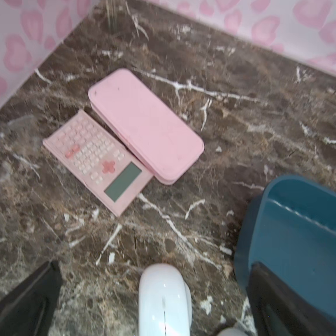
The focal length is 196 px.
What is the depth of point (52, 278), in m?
0.09
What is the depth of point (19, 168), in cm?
29.7
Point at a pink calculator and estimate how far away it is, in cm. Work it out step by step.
Location: (96, 162)
Edge pixels: (62, 125), (135, 196)
Apparent span = √((135 - 62)² + (196 - 125)²) = 102 px
Actual span ≈ 15.9 cm
Depth = focal length · actual span / apparent span = 196 · 15.9 / 102 = 30.6 cm
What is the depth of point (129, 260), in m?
0.26
